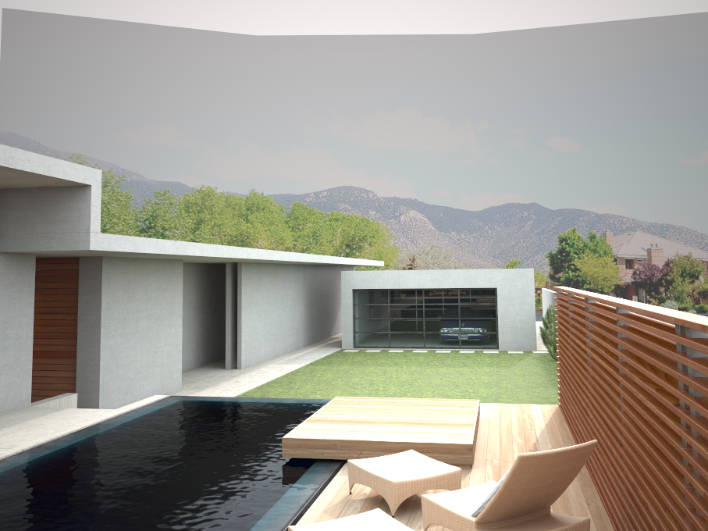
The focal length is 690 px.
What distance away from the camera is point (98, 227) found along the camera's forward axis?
32.7ft

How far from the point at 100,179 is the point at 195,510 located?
223 inches

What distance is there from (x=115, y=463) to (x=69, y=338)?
24.5ft

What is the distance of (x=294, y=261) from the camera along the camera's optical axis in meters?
20.5

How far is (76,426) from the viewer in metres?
9.38

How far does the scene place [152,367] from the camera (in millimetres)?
14618

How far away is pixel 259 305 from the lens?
21.1 m

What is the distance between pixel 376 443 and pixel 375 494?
0.98m

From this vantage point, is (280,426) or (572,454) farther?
(280,426)

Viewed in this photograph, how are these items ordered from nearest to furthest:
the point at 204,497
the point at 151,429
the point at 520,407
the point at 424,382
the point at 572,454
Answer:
the point at 572,454 < the point at 204,497 < the point at 151,429 < the point at 520,407 < the point at 424,382

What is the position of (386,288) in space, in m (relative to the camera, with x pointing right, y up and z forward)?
(1.17, -0.81, 24.80)

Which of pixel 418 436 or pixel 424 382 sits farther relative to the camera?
pixel 424 382

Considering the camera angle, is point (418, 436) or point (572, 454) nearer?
point (572, 454)

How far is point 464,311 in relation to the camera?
2438cm

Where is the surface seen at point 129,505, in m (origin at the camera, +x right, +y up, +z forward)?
(-1.95, -2.07, 6.19)

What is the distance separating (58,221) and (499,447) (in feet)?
22.1

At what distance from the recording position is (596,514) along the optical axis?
576cm

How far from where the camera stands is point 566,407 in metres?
9.18

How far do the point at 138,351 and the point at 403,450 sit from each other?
328 inches

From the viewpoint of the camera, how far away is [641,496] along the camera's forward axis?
14.0 ft

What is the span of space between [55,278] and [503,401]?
9.08 meters

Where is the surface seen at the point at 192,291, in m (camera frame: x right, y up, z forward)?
(-4.62, -0.74, 19.88)

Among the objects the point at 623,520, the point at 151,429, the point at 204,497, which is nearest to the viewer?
the point at 623,520
